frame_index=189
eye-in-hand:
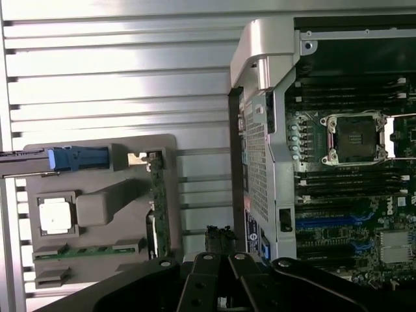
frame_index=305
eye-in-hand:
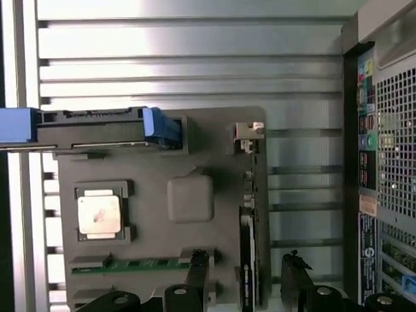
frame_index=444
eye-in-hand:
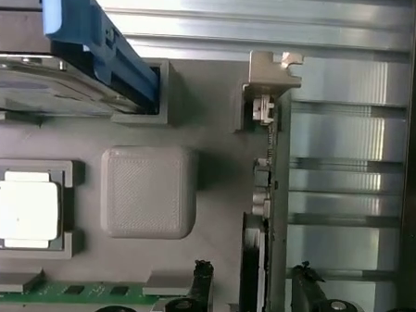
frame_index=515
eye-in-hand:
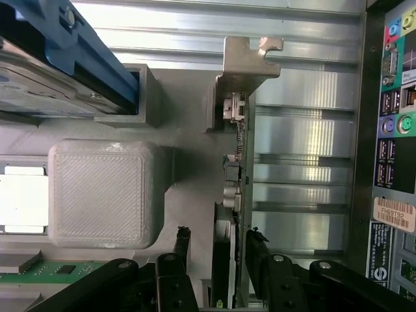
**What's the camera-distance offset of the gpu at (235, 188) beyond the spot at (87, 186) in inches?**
2.6 inches more distance.

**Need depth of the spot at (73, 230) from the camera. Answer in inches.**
Maybe 2.5 inches.

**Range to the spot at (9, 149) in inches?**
Close to 7.8 inches.

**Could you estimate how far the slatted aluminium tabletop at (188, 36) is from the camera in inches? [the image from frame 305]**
Around 14.1 inches.

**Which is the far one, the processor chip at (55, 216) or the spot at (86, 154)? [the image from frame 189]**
That would be the processor chip at (55, 216).

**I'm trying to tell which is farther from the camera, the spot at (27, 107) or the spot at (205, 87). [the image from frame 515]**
Farther: the spot at (205, 87)

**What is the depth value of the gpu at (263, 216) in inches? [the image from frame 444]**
7.0 inches from the camera.

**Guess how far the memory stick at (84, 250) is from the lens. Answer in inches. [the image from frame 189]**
I'd say 14.1 inches.

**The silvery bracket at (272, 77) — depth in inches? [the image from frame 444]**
About 5.1 inches from the camera.

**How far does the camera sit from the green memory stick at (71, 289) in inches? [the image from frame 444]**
About 9.7 inches from the camera.

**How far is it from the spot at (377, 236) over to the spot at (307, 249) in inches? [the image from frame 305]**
It comes to 2.9 inches.

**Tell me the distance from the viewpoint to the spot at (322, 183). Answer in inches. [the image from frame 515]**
I'd say 8.4 inches.

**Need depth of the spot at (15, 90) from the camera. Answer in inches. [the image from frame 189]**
About 14.5 inches from the camera.

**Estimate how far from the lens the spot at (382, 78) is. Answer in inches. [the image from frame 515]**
It's 7.5 inches away.

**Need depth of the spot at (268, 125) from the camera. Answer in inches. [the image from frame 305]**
Close to 14.0 inches.

